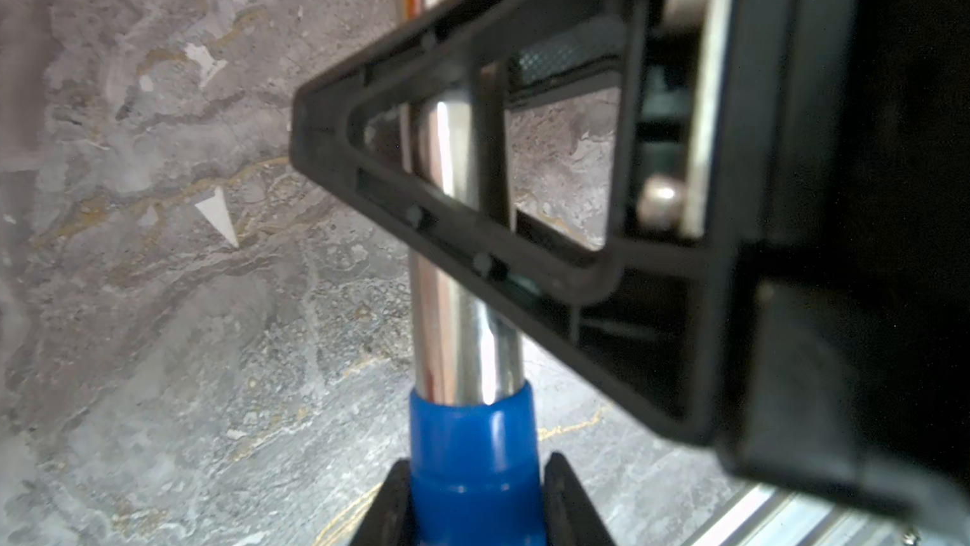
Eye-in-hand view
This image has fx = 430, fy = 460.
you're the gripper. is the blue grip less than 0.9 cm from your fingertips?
No
